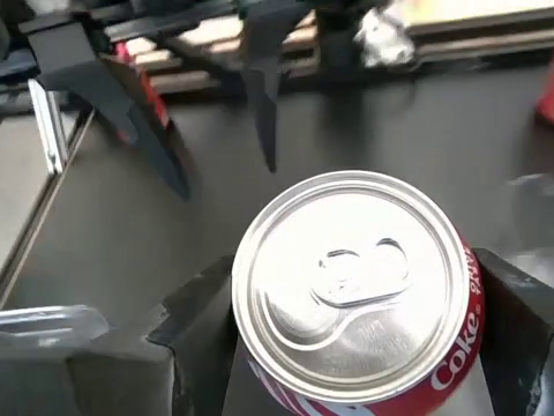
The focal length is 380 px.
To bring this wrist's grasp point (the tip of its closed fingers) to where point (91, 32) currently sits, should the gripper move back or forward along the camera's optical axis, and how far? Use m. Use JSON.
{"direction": "forward", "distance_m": 0.058}

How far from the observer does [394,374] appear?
68 mm

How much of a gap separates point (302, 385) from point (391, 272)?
29mm

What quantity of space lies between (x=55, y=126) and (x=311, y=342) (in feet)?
1.741

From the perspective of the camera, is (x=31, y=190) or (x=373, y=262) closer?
(x=373, y=262)

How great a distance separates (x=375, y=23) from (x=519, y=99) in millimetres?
185

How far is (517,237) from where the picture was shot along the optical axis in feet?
1.008

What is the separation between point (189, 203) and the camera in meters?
0.415

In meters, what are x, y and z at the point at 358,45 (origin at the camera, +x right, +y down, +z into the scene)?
(0.098, -0.193, 0.440)

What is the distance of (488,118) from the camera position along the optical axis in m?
0.382

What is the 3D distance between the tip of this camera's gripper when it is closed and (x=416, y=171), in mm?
293

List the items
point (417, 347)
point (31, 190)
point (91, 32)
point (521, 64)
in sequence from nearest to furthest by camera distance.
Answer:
point (417, 347)
point (91, 32)
point (521, 64)
point (31, 190)

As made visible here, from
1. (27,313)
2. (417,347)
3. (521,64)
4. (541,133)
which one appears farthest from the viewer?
(521,64)

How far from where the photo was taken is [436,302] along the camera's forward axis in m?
0.073

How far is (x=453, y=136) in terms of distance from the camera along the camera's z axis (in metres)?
0.380

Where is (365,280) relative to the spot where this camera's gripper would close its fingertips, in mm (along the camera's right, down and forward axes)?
(1, -5, -31)

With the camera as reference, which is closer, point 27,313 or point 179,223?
point 27,313

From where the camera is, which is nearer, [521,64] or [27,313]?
[27,313]

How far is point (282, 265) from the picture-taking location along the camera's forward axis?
0.084 metres

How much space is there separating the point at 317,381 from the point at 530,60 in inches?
19.16

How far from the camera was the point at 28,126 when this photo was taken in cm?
56.6

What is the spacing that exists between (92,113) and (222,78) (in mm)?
203

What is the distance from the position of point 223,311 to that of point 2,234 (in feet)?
1.584

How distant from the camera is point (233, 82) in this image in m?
0.485

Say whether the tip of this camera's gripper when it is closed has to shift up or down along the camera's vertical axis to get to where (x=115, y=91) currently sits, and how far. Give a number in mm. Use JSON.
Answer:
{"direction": "up", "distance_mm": 69}

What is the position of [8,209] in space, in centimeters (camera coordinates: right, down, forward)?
(-32.7, 0.2, 47.7)

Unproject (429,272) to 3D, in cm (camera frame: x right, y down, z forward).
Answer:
(3.2, 1.3, 7.6)
